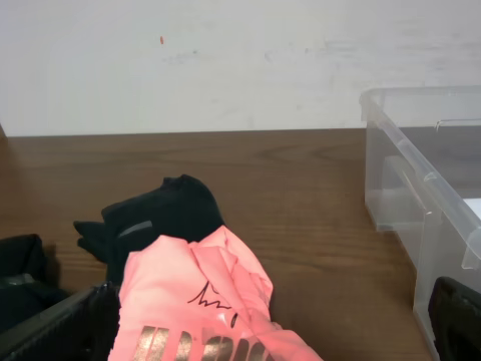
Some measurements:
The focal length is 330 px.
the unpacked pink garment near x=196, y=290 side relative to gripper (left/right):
left
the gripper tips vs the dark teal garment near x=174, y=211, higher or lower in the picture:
lower
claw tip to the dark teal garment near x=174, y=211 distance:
29.2cm
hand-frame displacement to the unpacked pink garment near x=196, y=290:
left by 4.9cm, down by 10.0cm, forward by 10.3cm
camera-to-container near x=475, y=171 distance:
41.5cm
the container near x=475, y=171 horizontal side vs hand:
right
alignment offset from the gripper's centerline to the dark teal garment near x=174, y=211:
left by 10.4cm, down by 12.0cm
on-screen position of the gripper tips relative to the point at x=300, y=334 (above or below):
above
